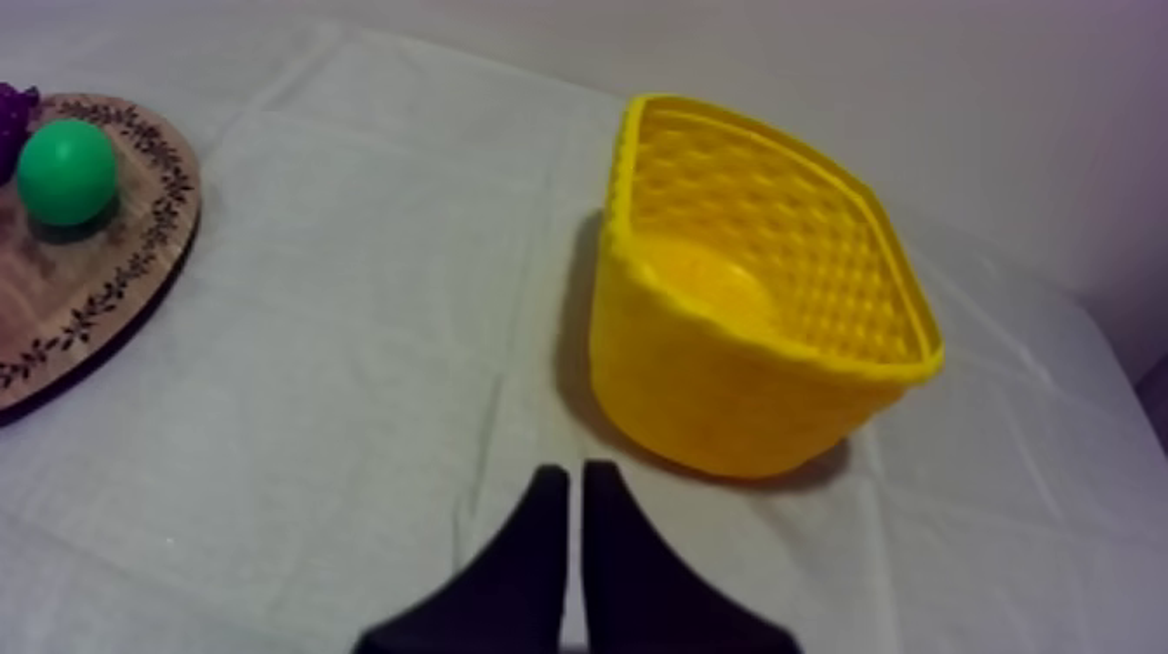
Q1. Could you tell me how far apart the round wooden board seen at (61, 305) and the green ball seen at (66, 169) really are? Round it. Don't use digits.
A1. eight centimetres

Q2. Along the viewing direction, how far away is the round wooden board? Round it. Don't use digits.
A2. twenty-eight centimetres

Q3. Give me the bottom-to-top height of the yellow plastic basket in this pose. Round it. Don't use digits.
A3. eleven centimetres

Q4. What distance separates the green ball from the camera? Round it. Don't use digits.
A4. twenty-eight centimetres

